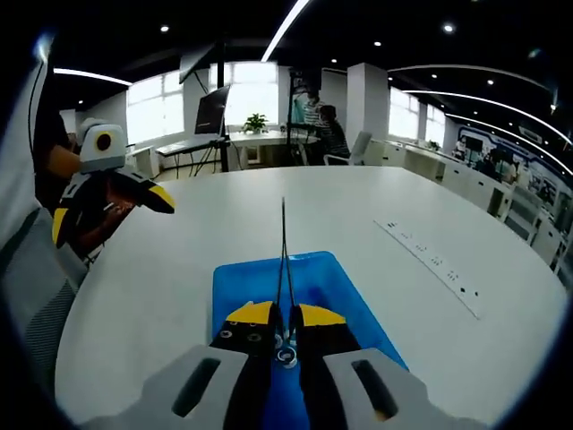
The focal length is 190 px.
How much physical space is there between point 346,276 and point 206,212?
1.066 ft

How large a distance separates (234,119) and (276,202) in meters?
4.177

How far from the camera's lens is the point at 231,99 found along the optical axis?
3.511 metres

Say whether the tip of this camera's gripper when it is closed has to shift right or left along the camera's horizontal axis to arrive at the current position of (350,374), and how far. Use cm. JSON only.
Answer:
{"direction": "right", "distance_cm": 1.7}

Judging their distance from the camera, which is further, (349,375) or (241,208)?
(241,208)

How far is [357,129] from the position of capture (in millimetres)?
3664

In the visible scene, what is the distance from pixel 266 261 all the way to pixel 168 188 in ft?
1.729

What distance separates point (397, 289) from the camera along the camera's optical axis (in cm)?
20.3

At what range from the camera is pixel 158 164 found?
3.441 metres

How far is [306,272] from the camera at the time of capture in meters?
0.198

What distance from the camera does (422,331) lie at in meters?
0.143

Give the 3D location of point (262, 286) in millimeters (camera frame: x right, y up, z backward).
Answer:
(-26, -70, -189)

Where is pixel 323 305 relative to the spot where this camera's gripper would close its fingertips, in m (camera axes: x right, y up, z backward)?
(0.035, -0.032, -0.064)

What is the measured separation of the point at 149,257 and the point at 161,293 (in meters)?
0.091

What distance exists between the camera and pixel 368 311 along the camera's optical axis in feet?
0.417

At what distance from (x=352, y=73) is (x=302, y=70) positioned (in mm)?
2925

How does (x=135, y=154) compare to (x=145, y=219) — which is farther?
(x=135, y=154)

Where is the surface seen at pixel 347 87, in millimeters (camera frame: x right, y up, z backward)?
(1428, 3132, -3522)

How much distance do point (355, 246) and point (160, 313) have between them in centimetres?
29.3

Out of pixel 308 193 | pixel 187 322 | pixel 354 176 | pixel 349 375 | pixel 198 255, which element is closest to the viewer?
pixel 349 375

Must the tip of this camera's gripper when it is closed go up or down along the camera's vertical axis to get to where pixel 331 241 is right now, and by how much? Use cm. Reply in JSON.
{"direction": "up", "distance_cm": 2.6}

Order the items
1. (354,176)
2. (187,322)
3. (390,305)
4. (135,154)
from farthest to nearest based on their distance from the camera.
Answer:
(135,154), (354,176), (390,305), (187,322)

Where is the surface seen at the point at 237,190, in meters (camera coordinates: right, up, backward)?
(-0.138, 0.080, -0.504)

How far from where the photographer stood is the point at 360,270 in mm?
240

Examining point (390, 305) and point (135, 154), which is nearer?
point (390, 305)

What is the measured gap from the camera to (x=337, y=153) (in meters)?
2.050

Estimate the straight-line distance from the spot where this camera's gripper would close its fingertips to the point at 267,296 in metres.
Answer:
0.078
